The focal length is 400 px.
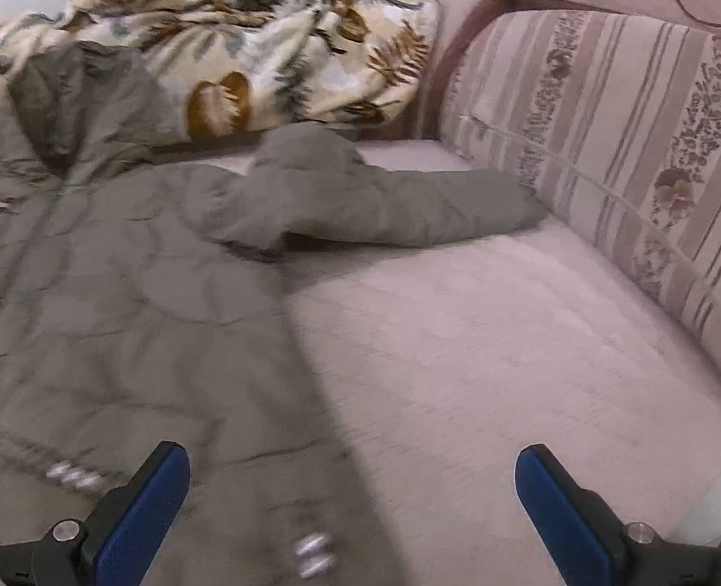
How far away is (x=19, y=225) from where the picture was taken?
34.7cm

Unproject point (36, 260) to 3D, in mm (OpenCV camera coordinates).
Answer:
(-320, -41, 304)

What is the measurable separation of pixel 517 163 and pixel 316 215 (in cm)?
39.6

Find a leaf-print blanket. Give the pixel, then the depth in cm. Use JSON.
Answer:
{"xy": [281, 49], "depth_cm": 56.6}

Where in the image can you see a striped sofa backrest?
(687, 173)

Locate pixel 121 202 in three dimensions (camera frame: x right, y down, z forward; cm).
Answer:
(-26.7, -10.8, 38.8)

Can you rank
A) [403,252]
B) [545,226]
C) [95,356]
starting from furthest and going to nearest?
1. [545,226]
2. [403,252]
3. [95,356]

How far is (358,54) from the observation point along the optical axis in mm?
642

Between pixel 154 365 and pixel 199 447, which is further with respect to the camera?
pixel 154 365

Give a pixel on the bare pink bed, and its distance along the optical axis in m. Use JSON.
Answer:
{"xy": [491, 350], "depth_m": 0.298}

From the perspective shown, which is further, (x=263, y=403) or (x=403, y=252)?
(x=403, y=252)

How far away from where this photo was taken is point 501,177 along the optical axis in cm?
52.0

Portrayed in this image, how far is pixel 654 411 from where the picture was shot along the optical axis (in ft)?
0.841

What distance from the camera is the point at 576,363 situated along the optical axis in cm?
29.3

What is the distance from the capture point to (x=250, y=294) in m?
0.259

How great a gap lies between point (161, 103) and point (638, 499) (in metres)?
0.751

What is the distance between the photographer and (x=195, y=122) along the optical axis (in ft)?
1.818

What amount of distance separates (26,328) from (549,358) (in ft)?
1.341

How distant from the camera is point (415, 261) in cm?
38.7

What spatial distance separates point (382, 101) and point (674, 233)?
0.490 m
